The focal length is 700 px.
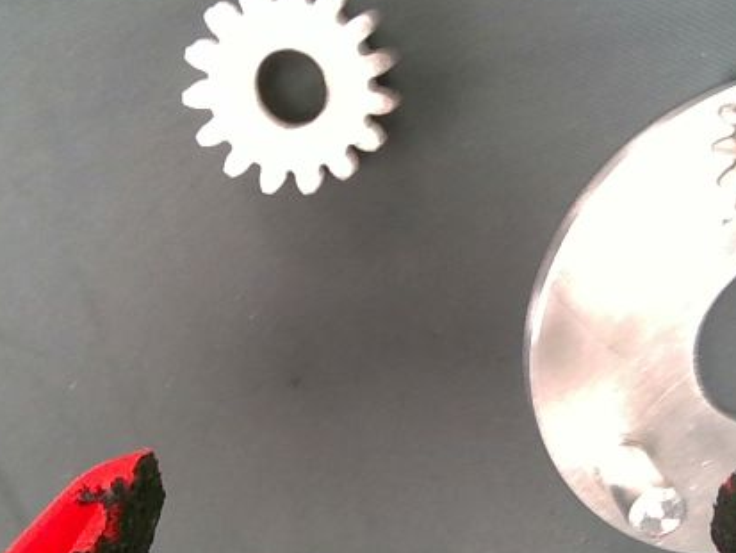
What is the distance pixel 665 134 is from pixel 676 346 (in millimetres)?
55

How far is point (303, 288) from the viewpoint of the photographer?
178 millimetres

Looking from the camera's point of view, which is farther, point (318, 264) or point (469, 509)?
point (469, 509)

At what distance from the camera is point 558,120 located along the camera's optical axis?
0.170 meters

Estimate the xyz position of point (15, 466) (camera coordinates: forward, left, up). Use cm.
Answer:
(18.8, 9.7, -5.2)

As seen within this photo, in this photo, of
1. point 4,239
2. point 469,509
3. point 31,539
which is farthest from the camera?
point 469,509

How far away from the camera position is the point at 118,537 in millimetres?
80

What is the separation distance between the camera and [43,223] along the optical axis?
17.0 cm

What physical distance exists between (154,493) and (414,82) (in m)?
0.112

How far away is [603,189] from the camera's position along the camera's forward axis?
0.168m

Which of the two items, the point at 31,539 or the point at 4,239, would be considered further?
the point at 4,239

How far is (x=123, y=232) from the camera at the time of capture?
17.2 centimetres

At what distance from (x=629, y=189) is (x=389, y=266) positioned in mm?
61

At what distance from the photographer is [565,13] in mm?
163

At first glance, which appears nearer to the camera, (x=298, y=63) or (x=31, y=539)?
(x=31, y=539)

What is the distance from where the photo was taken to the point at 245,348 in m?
0.182

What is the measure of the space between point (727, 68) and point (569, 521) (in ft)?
0.431

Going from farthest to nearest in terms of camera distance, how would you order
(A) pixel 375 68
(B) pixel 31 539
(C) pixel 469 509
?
(C) pixel 469 509 > (A) pixel 375 68 > (B) pixel 31 539

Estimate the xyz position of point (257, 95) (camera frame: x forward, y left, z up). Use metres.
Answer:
(0.143, 0.022, 0.036)

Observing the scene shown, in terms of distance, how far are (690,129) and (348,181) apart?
0.082 meters

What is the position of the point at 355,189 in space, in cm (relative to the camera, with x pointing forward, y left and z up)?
(17.2, 0.3, 2.1)

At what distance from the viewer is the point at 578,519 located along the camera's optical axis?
0.205 m

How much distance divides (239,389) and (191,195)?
0.173 feet
